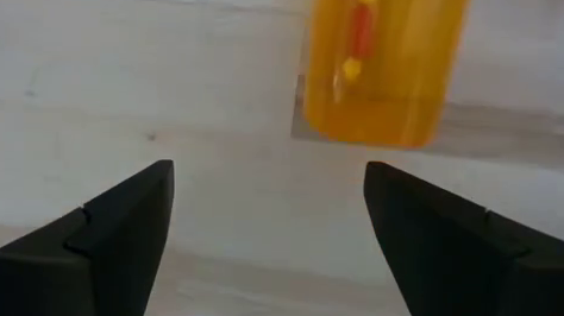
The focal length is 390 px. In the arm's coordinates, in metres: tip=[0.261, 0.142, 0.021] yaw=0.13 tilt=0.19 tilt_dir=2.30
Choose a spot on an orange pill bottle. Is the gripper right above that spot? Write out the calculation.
Orange pill bottle: pixel (393, 13)
Going straight down, the gripper lands at: (272, 141)
Offset right in the picture ≈ 0.038 m
Offset up in the picture ≈ 0.046 m
Picture right, in the arm's axes = (cos(yaw), sin(yaw)) = (cos(0.13), sin(0.13)) = (0.992, 0.130)
Picture up, in the arm's axes = (-sin(yaw), cos(yaw)) = (-0.130, 0.992)
Move = offset right × picture right + offset up × picture up = 0.038 × (0.992, 0.130) + 0.046 × (-0.130, 0.992) = (0.032, 0.051) m
Goal = tip + move = (0.261, 0.142) + (0.032, 0.051) = (0.293, 0.193) m
Distance to move = √(0.032² + 0.051²) = 0.060 m
Lined up (within 0.02 m)? 0.060 ≥ 0.02, so no
